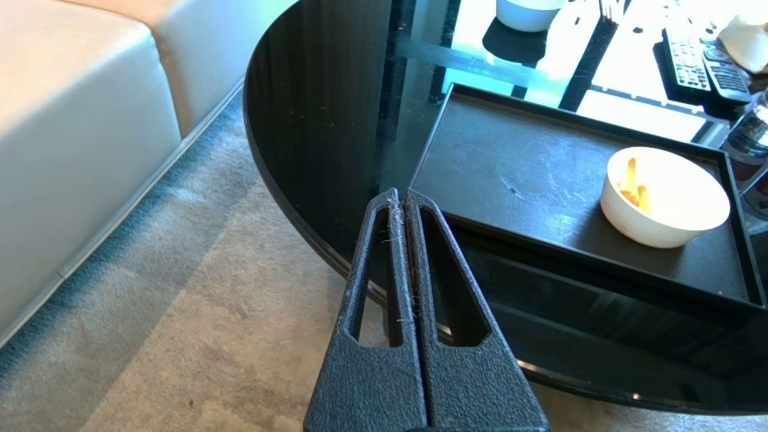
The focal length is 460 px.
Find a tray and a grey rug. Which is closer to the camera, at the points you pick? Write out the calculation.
Tray: at (510, 172), depth ≈ 54.9 cm
Grey rug: at (154, 372), depth ≈ 81.4 cm
Compare the depths: 54.9 < 81.4
Answer: tray
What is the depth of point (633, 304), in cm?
44.5
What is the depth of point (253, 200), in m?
1.08
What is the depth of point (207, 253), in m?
0.99
